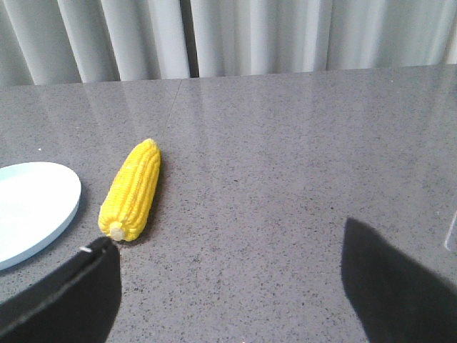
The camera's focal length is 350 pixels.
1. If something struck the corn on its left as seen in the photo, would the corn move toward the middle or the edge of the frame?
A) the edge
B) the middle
B) the middle
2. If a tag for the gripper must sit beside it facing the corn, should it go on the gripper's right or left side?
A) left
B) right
A) left
